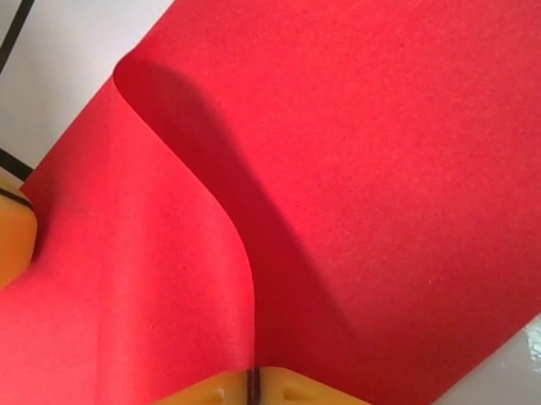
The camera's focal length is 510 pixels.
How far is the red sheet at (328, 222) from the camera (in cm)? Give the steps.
True size ≈ 9.5 cm
Edges: (161, 22), (458, 378)
Apparent size = √((458 - 161)² + (378 - 22)²) = 464 px
Distance = focal length × true size / apparent size = 510 × 9.5 / 464 = 10.4 cm
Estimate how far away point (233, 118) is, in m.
0.106
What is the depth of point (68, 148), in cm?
12.0
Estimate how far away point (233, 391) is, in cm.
8.0
